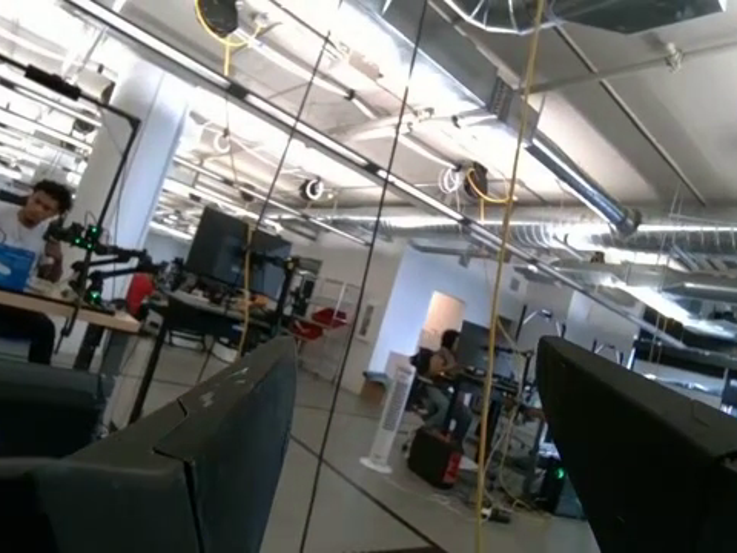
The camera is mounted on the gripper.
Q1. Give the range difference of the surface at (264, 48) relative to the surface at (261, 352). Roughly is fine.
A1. 3.6 m

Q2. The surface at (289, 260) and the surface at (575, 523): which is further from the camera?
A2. the surface at (575, 523)

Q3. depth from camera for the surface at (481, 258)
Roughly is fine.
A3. 6.0 m

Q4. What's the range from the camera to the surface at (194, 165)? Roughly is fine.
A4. 5.3 m

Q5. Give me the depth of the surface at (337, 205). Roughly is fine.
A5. 5.9 m

